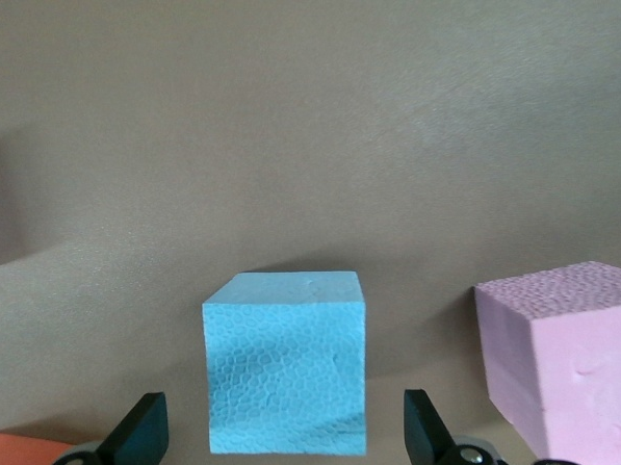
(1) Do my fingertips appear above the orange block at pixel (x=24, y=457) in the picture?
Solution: Yes.
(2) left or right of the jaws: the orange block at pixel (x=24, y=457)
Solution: Hmm, left.
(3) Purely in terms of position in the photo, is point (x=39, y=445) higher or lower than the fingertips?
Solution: Point (x=39, y=445) is lower in the photo.
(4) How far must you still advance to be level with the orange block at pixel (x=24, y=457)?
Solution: 0.040 m from the fingertips.
